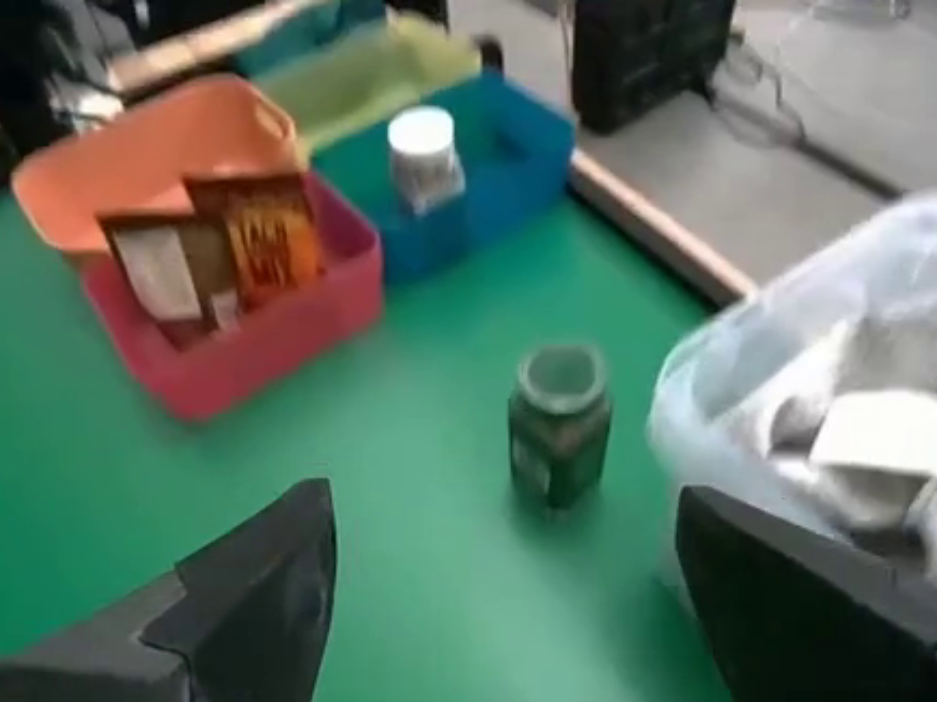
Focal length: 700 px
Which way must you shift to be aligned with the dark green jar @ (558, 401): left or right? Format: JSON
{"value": "right"}
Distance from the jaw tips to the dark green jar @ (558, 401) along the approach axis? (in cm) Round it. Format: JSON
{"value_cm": 21}
